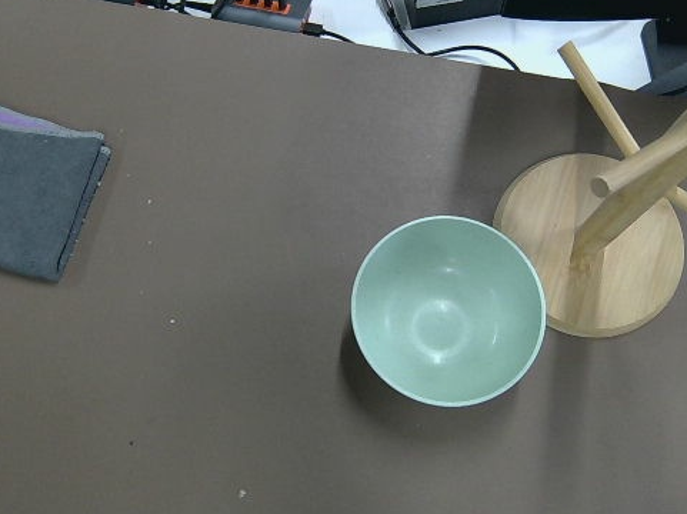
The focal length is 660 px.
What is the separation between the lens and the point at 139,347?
50.9 centimetres

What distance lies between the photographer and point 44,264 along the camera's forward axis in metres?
0.520

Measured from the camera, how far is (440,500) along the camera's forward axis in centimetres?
46.8

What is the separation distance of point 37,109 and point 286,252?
0.816 feet

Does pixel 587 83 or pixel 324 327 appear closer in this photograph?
pixel 587 83

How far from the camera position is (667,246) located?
0.504 m

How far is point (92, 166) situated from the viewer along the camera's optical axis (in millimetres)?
543

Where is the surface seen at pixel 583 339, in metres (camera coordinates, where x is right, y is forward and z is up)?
(0.184, 0.497, -0.063)

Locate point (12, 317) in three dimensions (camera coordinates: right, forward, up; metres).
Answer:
(-0.253, 0.520, -0.046)

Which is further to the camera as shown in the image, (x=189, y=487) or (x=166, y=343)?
(x=166, y=343)

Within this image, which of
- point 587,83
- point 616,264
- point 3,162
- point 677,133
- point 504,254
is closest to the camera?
point 677,133

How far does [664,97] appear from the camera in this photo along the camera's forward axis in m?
0.559

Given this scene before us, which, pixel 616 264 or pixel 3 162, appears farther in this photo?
pixel 3 162

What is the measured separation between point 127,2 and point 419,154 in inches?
13.99

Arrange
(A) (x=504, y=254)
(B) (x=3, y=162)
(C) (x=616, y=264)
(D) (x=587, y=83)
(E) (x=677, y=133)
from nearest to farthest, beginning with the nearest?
1. (E) (x=677, y=133)
2. (D) (x=587, y=83)
3. (A) (x=504, y=254)
4. (C) (x=616, y=264)
5. (B) (x=3, y=162)

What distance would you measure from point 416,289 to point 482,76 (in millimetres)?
205

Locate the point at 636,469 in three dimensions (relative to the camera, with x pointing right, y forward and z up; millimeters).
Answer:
(212, 468, -153)

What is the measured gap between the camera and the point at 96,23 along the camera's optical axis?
59.4cm

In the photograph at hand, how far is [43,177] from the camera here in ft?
1.777

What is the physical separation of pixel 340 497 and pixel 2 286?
0.306 metres

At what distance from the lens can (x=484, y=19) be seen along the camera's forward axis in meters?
0.698

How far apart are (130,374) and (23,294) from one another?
0.354 feet

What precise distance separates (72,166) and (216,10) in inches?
8.92
